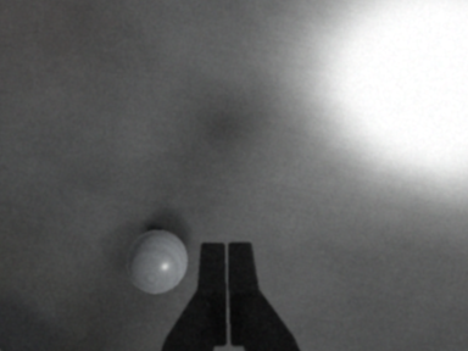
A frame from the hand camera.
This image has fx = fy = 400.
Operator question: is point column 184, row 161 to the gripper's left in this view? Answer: yes
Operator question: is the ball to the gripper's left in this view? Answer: yes
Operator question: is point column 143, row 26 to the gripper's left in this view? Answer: yes
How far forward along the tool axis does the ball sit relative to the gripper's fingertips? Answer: 6.9 centimetres
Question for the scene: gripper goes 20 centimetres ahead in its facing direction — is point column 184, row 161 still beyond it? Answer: no
